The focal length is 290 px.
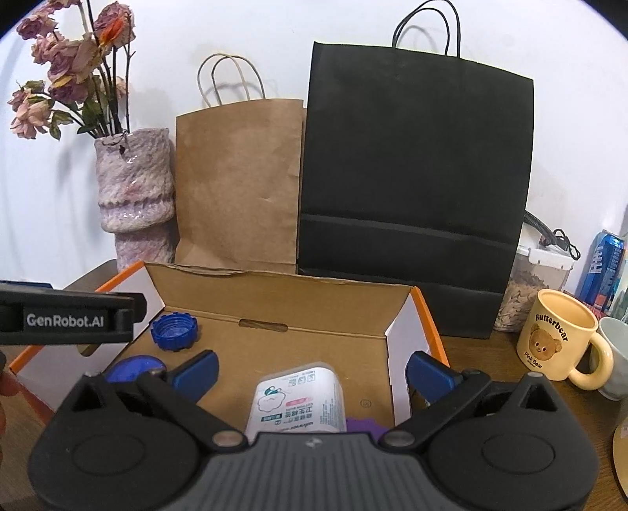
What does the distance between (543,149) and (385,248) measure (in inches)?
12.70

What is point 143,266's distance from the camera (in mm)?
322

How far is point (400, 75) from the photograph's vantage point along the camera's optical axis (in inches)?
9.28

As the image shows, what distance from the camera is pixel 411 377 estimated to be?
127 mm

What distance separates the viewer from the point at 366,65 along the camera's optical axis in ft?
0.782

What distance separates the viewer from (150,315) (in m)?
0.324

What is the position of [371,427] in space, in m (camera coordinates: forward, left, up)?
(0.201, -0.043, -0.109)

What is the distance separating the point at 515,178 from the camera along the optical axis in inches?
9.65

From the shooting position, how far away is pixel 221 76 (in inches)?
13.84

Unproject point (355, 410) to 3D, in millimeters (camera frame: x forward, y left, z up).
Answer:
(236, -35, -110)

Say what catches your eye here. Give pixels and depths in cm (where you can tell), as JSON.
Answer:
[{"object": "blue can", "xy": [605, 267]}, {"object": "yellow bear mug", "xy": [557, 340], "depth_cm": 23.5}, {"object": "jar", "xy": [530, 291], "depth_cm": 30.6}, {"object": "black paper bag", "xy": [416, 189], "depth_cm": 28.2}, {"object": "flat blue round lid", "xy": [134, 366], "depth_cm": 21.8}, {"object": "ribbed blue cap", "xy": [174, 331], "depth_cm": 28.7}]

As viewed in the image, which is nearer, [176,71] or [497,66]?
[497,66]

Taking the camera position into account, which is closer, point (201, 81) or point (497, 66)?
point (497, 66)

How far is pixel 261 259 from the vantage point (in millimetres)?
381

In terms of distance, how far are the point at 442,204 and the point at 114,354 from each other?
1.272 ft

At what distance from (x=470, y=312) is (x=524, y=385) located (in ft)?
0.918

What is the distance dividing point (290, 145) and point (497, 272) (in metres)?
0.297

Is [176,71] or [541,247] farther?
[176,71]
